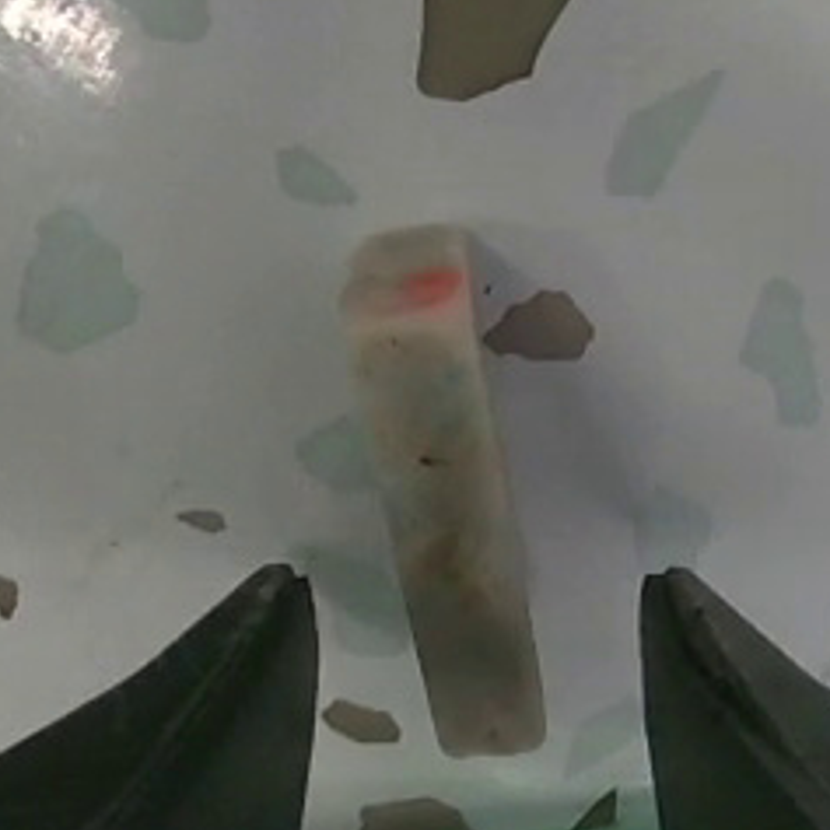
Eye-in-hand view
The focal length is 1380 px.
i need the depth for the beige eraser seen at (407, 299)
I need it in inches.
4.8 in.
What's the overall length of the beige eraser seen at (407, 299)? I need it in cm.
5.6 cm.
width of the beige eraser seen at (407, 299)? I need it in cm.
1.1 cm.
